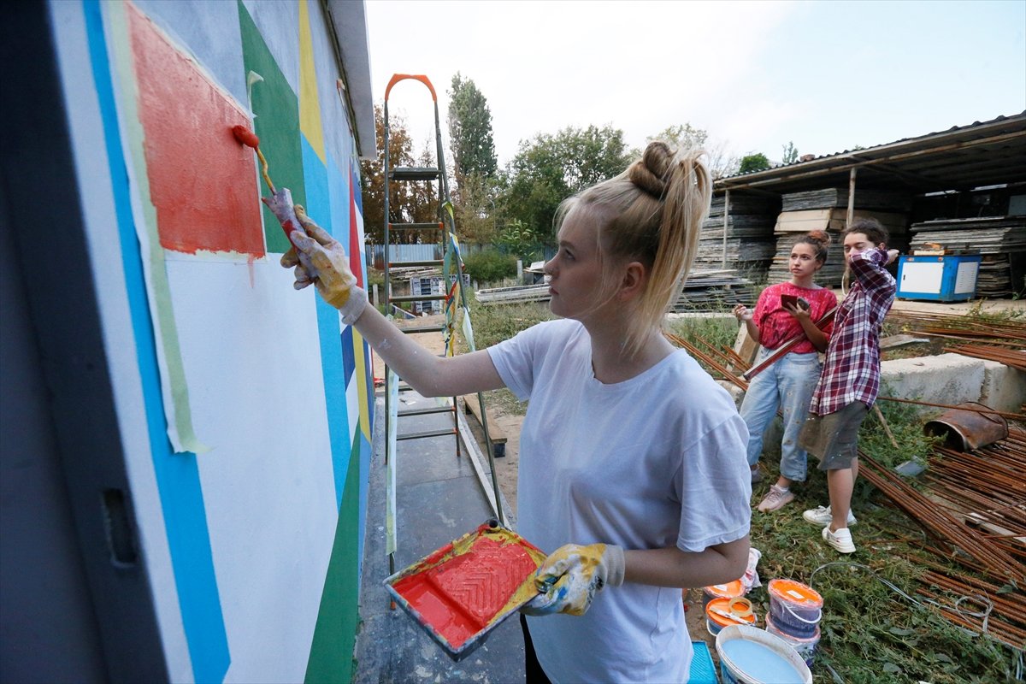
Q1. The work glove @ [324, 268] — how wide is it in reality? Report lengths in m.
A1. around 0.113 m

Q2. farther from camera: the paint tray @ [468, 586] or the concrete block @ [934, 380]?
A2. the concrete block

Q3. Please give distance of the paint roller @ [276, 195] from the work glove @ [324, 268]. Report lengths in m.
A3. around 0.152 m

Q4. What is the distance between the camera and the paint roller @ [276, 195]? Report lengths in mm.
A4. around 993 mm

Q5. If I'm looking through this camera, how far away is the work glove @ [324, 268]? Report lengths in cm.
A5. around 107.6 cm

